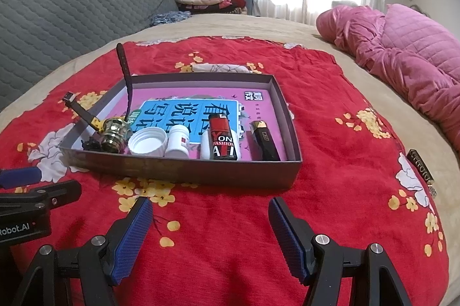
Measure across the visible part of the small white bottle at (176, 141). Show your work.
True span ≈ 2.3 cm
Endpoints: (168, 141), (189, 141)
Span in pixels = 189 − 168 = 21 px
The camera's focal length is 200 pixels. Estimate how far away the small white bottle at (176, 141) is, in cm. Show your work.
Distance = focal length × true span / span in pixels = 200 × 2.3 / 21 = 21.9 cm
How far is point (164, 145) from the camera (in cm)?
22.9
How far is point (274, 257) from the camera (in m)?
0.15
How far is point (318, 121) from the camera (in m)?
0.28
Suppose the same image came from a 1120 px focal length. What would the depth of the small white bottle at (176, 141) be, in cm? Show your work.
Distance = focal length × true span / span in pixels = 1120 × 2.3 / 21 = 122.7 cm
